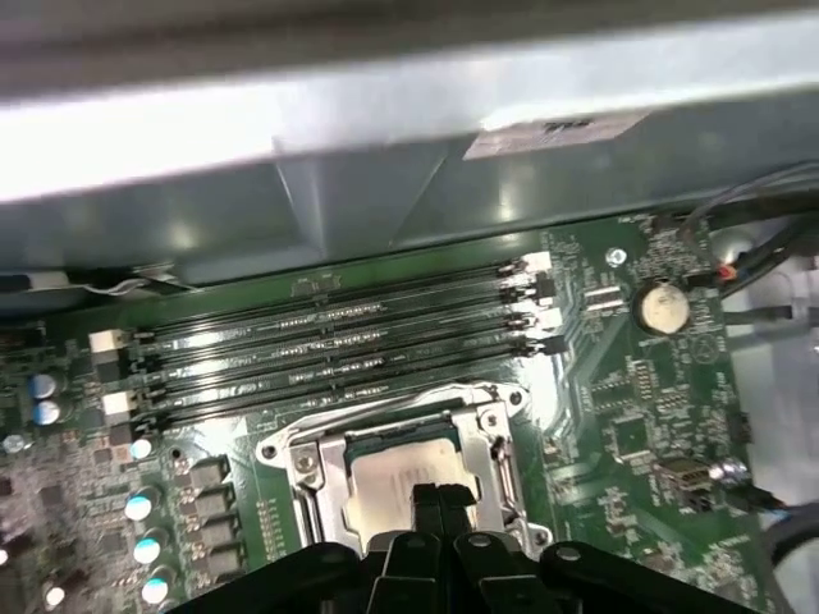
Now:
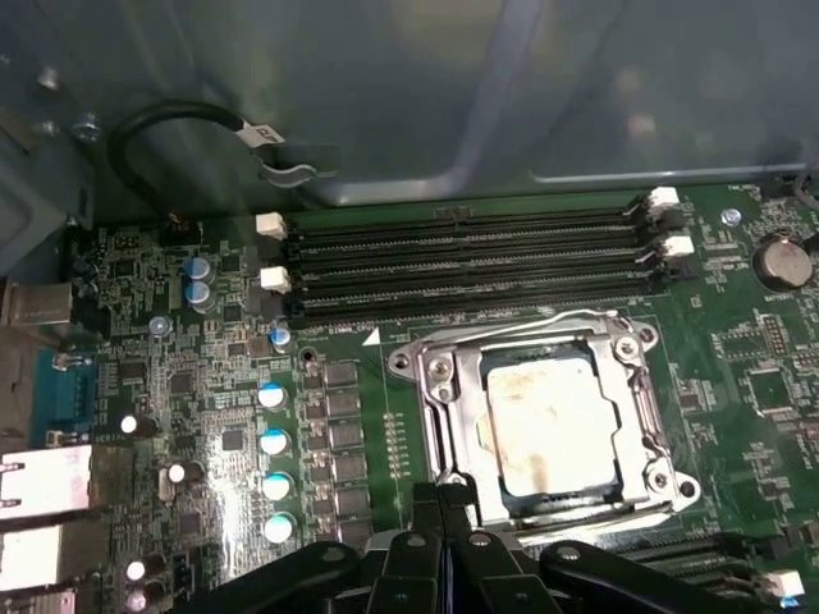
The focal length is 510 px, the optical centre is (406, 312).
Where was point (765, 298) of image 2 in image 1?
[640, 343]
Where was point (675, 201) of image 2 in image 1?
[547, 266]
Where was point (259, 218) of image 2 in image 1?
[93, 337]
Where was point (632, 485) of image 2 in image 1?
hidden
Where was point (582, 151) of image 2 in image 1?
[444, 227]
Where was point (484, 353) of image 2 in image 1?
[349, 440]
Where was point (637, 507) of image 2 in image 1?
hidden
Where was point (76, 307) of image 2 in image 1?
out of view
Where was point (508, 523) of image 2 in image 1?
hidden
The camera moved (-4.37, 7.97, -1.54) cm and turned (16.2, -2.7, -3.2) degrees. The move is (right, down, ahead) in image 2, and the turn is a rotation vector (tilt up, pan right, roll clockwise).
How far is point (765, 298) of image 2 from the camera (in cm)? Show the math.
In image 1: (640, 343)
Lens distortion: small
With the camera's turn undone = (640, 343) rotated by (-16.2, 2.7, 3.2) degrees = (680, 512)
Parallax in y = 512 − 298 = 214 px
Pixels from centre = 512 − 312 = 200 px
Depth = (focal length × move down − pixels from centre × move ahead) / parallax = (510 × 7.97 − 200 × (-1.54)) / 214 = (4064.7 − (-308)) / 214 = 4372.7 / 214 = 20.4 cm
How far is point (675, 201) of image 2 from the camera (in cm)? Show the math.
In image 1: (547, 266)
Lens distortion: small
With the camera's turn undone = (547, 266) rotated by (-16.2, 2.7, 3.2) degrees = (574, 421)
Parallax in y = 421 − 201 = 220 px
Pixels from centre = 421 − 312 = 109 px
Depth = (focal length × move down − pixels from centre × move ahead) / parallax = (510 × 7.97 − 109 × (-1.54)) / 220 = (4064.7 − (-167.86)) / 220 = 4232.56 / 220 = 19.2 cm
